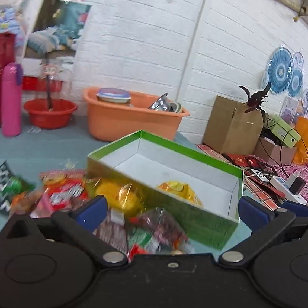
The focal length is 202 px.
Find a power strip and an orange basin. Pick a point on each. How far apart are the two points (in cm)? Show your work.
Power strip: at (287, 185), depth ≈ 75.0 cm
Orange basin: at (133, 117), depth ≈ 54.4 cm
Difference across the image ≈ 64.2 cm
Depth difference = 75.0 - 54.4 = 20.6 cm
Straight-line distance = √(difference across the image² + depth difference²) = √(64.2² + 20.6²) = 67.4 cm
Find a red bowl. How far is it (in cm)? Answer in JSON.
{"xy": [50, 112], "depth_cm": 50.1}
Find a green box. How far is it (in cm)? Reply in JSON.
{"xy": [165, 197], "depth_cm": 31.0}
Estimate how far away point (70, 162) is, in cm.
42.7
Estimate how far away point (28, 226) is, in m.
0.068
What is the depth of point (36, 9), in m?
0.433
